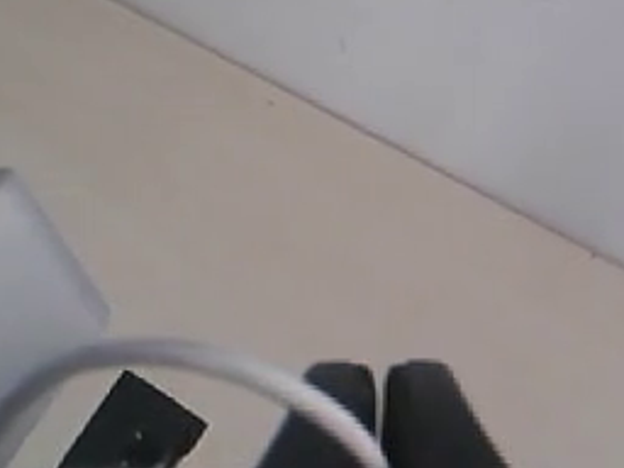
[request] Find the distance between the spot at pixel (547, 320) and the camera. In millimeters, please. No need to be exact.
[reply] 534
[request] Find the depth of the spot at pixel (418, 15). In millimeters, please. No need to be exact.
[reply] 522
[request] I'd like the distance from the camera to the spot at pixel (415, 71). In millimeters, please. No need to be exact.
[reply] 544
[request] Is the spot at pixel (322, 74) less than 300mm away from where the picture was taken? Yes or no?
[reply] No
[request] Camera-to-spot at pixel (335, 227) range? In millimeters, please. No need to be exact.
[reply] 551
[request] What's the z-distance of the spot at pixel (184, 120) from the camera? In millimeters, please. No need to be exact.
[reply] 578
[request] How far away does the spot at pixel (454, 127) sit from the point where this was shot? In millimeters, please. No need to be exact.
[reply] 555
[request] how far the spot at pixel (547, 320) from the spot at pixel (415, 71)
In millimeters, please. No need to be exact.
[reply] 126
